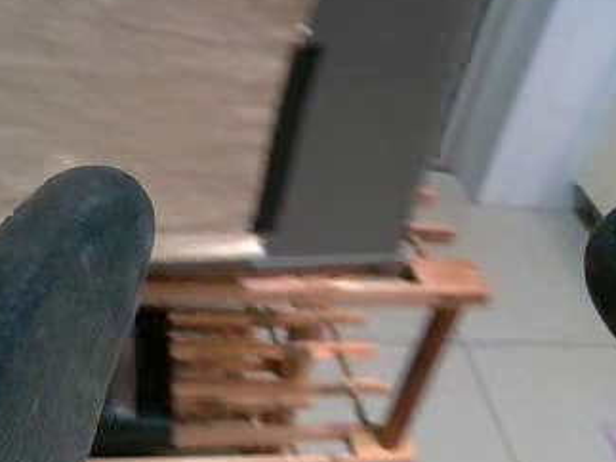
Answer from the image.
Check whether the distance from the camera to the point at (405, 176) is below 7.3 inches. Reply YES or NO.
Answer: NO.
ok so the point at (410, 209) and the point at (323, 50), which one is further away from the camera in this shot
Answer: The point at (410, 209) sits farther back.
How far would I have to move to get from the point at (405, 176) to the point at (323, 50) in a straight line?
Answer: It's about 3.9 inches.
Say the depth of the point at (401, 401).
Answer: Around 23.2 inches.
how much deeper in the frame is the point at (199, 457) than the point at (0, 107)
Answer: By about 9.0 inches.
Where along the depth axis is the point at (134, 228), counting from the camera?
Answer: About 3.6 inches from the camera.
